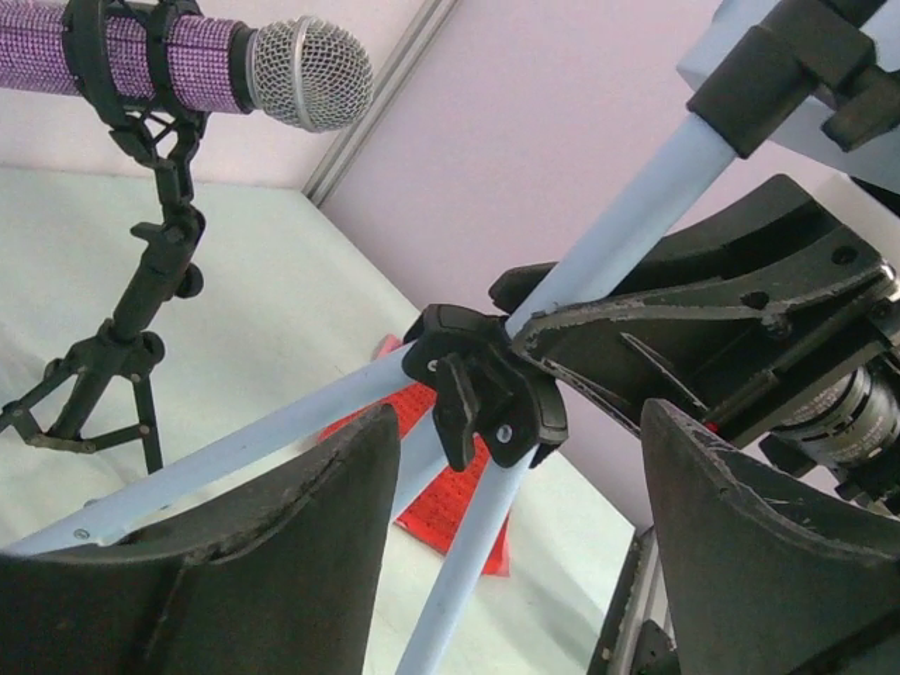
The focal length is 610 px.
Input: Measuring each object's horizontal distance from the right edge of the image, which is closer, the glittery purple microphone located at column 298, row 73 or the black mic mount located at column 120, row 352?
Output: the glittery purple microphone
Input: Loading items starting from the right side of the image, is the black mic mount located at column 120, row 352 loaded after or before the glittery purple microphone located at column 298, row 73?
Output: after
